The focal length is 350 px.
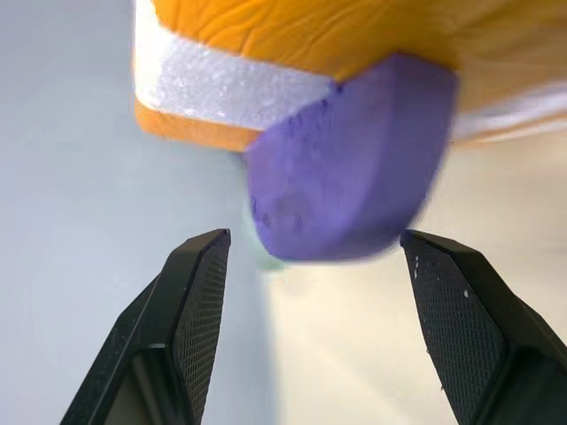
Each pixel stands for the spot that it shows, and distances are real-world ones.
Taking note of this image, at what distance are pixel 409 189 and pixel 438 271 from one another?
0.88 inches

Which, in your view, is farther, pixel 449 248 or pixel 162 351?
pixel 449 248

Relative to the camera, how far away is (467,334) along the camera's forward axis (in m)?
0.07

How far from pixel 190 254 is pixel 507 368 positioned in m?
0.07

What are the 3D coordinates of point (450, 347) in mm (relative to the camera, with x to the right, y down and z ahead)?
(37, 30, 77)

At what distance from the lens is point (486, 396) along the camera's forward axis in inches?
2.52

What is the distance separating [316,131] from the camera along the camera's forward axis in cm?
10.4

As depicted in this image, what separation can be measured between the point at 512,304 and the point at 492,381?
0.01 metres

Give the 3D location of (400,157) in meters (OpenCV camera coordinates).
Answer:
(0.029, -0.014, 0.087)

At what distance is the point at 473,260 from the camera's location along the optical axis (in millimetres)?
77

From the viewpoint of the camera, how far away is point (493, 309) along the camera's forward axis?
6.5 centimetres

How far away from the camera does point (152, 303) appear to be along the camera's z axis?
0.07 m

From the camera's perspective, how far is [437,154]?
89mm

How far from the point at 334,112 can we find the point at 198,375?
73 mm

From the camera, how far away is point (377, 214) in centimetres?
9.3

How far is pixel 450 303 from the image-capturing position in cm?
7.7

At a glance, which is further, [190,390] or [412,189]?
[412,189]

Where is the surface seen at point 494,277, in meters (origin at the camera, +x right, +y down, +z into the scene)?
(0.044, 0.013, 0.072)

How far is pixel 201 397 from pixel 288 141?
0.08 m
